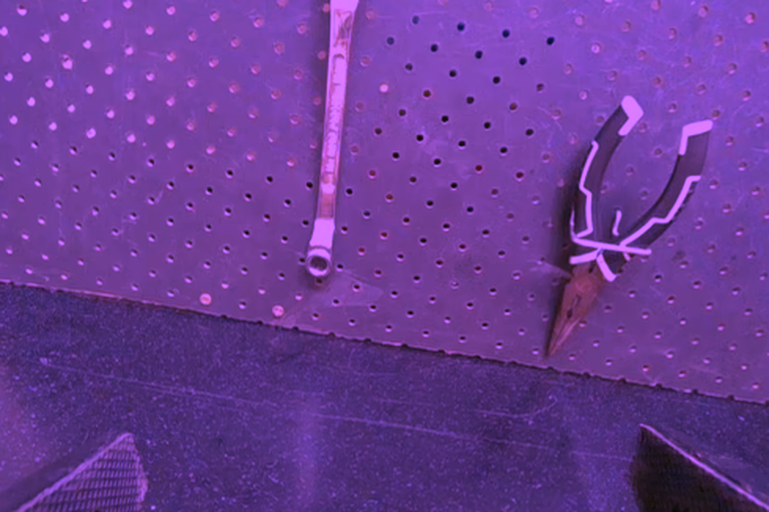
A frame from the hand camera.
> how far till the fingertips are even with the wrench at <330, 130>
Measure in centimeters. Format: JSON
{"answer_cm": 24.2}
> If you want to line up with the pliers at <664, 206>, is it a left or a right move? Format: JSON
{"answer": "right"}
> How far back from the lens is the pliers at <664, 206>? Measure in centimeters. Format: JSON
{"answer_cm": 27.3}
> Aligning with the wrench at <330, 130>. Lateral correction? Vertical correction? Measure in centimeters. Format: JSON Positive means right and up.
{"right_cm": -4.2, "up_cm": 1.3}
